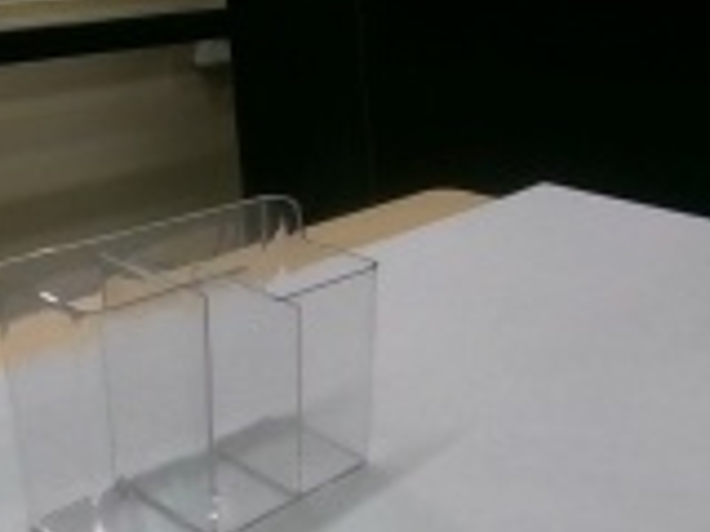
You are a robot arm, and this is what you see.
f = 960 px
Find the distance between the surface at (37, 11) and the camera. A rough figure will do. 164 centimetres
Tell me: the surface at (179, 24) or the surface at (361, 334), which is nearer the camera? the surface at (361, 334)
Estimate the camera's range to the surface at (299, 77). A rough figure will do. 166 centimetres
What's the camera depth reading for the surface at (326, 441)? A rough figure will do. 36 centimetres
Let me know whether the surface at (366, 356) is farther from the camera than 20 centimetres. Reply YES or NO. YES
